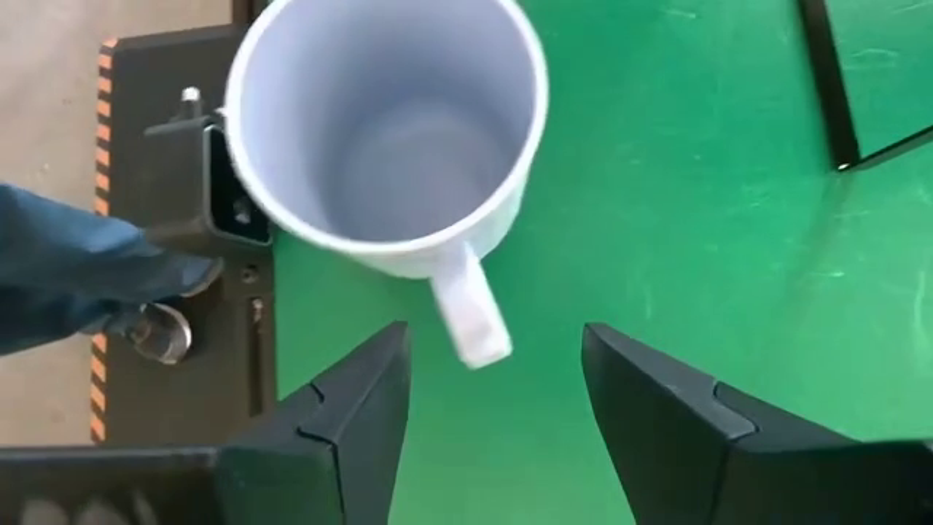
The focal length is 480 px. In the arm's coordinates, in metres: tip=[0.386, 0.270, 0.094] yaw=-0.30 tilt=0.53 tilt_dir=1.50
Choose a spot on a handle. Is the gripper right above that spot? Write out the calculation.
Handle: at (464, 270)
Spot straight below the gripper: (520, 342)
Error right in the picture ≈ -0.013 m
Error up in the picture ≈ 0.019 m
Picture right, in the arm's axes = (cos(yaw), sin(yaw)) = (cos(-0.30), sin(-0.30)) = (0.955, -0.296)
Picture up, in the arm's axes = (-sin(yaw), cos(yaw)) = (0.296, 0.955)
Move = error right × picture right + error up × picture up = -0.013 × (0.955, -0.296) + 0.019 × (0.296, 0.955) = (-0.007, 0.022) m
New position = tip + move = (0.386, 0.270) + (-0.007, 0.022) = (0.379, 0.292) m
Length of the move = √((-0.007)² + 0.022²) = 0.023 m
Lined up (within 0.02 m)? 0.023 ≥ 0.02, so no
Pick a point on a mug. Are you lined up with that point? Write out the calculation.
Mug: at (387, 95)
Spot straight below the gripper: (520, 342)
Error right in the picture ≈ -0.048 m
Error up in the picture ≈ 0.092 m
Picture right, in the arm's axes = (cos(yaw), sin(yaw)) = (cos(-0.30), sin(-0.30)) = (0.955, -0.296)
Picture up, in the arm's axes = (-sin(yaw), cos(yaw)) = (0.296, 0.955)
Move = error right × picture right + error up × picture up = -0.048 × (0.955, -0.296) + 0.092 × (0.296, 0.955) = (-0.019, 0.102) m
New position = tip + move = (0.386, 0.270) + (-0.019, 0.102) = (0.367, 0.372) m
Length of the move = √((-0.019)² + 0.102²) = 0.104 m
Lined up (within 0.02 m)? 0.104 ≥ 0.02, so no
